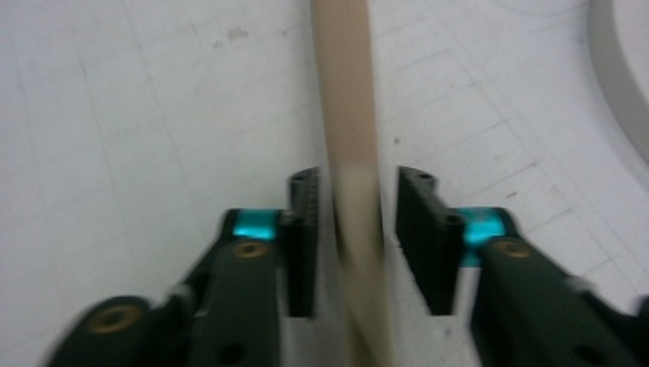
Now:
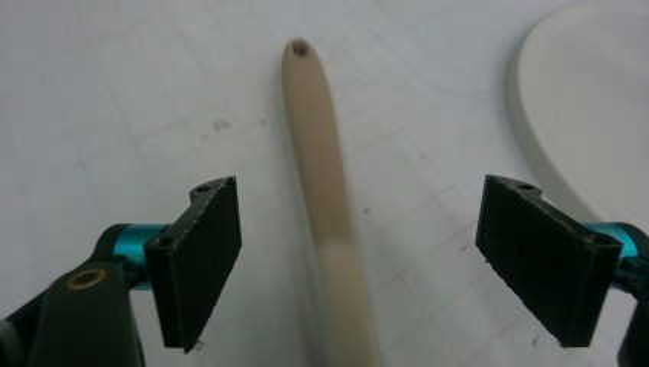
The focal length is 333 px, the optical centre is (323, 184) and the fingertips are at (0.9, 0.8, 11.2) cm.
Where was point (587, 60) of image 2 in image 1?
out of view
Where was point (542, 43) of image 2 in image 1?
out of view
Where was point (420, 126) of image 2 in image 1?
[473, 47]
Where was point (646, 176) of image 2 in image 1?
out of view
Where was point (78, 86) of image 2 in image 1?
out of view
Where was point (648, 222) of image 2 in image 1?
out of view
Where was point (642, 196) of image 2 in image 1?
out of view
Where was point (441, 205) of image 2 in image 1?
[489, 143]
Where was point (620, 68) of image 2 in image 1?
out of view
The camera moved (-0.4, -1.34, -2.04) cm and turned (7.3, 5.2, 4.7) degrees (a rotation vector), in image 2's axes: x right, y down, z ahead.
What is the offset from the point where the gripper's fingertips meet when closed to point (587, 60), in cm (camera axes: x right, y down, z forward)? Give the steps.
In image 1: out of view, so can't triangulate
Estimated depth ≈ 18.8 cm
Right of the camera ≈ 15.1 cm
Down from the camera ≈ -7.1 cm
Offset = (right, down, depth) - fingertips = (15.1, -7.1, 18.8) - (0.9, 0.8, 11.2) = (14.2, -7.9, 7.6) cm
Between the fingers? no
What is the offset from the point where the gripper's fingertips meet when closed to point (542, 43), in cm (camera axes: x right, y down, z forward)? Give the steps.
In image 1: out of view, so can't triangulate
Estimated depth ≈ 19.7 cm
Right of the camera ≈ 13.1 cm
Down from the camera ≈ -8.4 cm
Offset = (right, down, depth) - fingertips = (13.1, -8.4, 19.7) - (0.9, 0.8, 11.2) = (12.2, -9.2, 8.5) cm
Between the fingers? no
